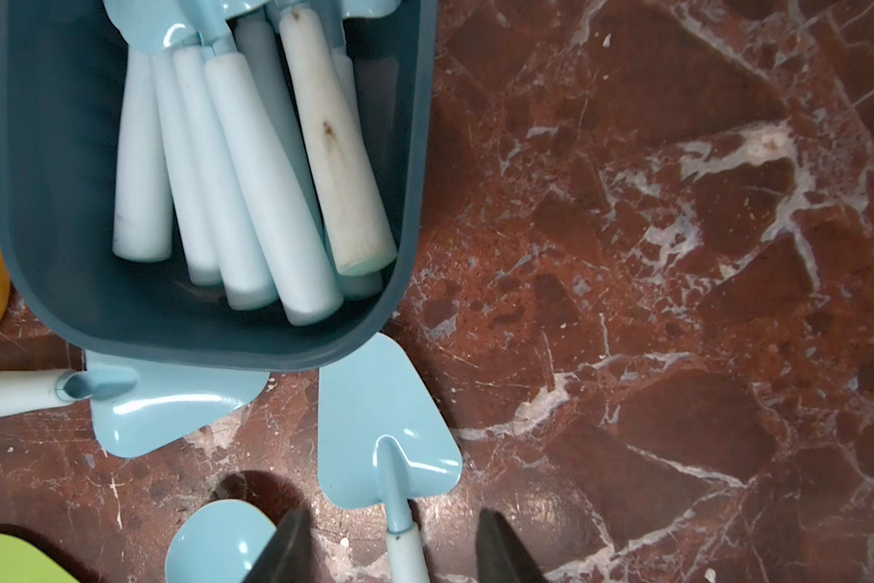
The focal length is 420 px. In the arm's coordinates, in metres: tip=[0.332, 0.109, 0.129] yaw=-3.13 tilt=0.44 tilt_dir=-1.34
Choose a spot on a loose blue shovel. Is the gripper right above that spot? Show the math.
Loose blue shovel: at (388, 430)
Going straight down, the gripper lands at: (417, 392)
Error right in the image ≈ -0.015 m
Error up in the image ≈ -0.021 m
Image right, in the arm's axes = (cos(yaw), sin(yaw)) = (cos(-3.13), sin(-3.13)) = (-1.000, -0.012)
Image up, in the arm's axes = (-sin(yaw), cos(yaw)) = (0.012, -1.000)
Move = error right × image right + error up × image up = -0.015 × (-1.000, -0.012) + (-0.021) × (0.012, -1.000) = (0.015, 0.021) m
Goal = tip + move = (0.332, 0.109) + (0.015, 0.021) = (0.347, 0.130) m
Length of the move = √(0.015² + 0.021²) = 0.026 m
Lined up (within 0.02 m)? 0.026 ≥ 0.02, so no
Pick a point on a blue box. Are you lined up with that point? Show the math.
Blue box: at (55, 301)
Going straight down, the gripper lands at: (417, 392)
Error right in the image ≈ -0.145 m
Error up in the image ≈ 0.043 m
Image right, in the arm's axes = (cos(yaw), sin(yaw)) = (cos(-3.13), sin(-3.13)) = (-1.000, -0.012)
Image up, in the arm's axes = (-sin(yaw), cos(yaw)) = (0.012, -1.000)
Move = error right × image right + error up × image up = -0.145 × (-1.000, -0.012) + 0.043 × (0.012, -1.000) = (0.146, -0.041) m
Goal = tip + move = (0.332, 0.109) + (0.146, -0.041) = (0.478, 0.068) m
Length of the move = √(0.146² + (-0.041)²) = 0.152 m
Lined up (within 0.02 m)? 0.152 ≥ 0.02, so no
